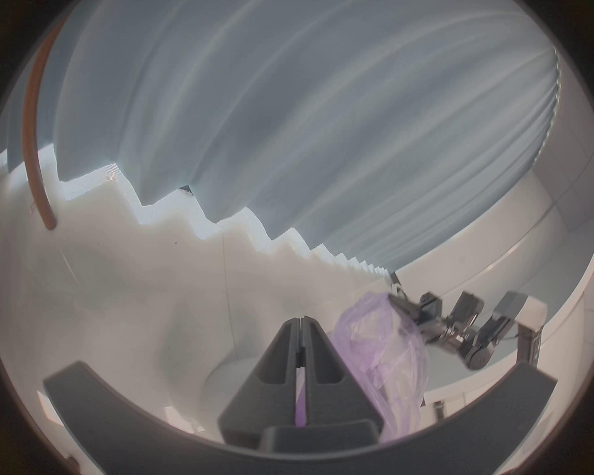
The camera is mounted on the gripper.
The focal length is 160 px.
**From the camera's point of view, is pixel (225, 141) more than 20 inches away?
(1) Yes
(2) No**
2

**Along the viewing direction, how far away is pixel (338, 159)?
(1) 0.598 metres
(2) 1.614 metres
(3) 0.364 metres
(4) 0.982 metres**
3

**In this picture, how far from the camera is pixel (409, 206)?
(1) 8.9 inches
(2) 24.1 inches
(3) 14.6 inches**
2

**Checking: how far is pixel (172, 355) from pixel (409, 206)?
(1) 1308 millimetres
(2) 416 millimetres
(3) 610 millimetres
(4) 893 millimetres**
4

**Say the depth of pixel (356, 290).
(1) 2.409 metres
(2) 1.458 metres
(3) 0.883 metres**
3

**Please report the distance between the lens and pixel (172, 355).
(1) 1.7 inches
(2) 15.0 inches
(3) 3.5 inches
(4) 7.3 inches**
4

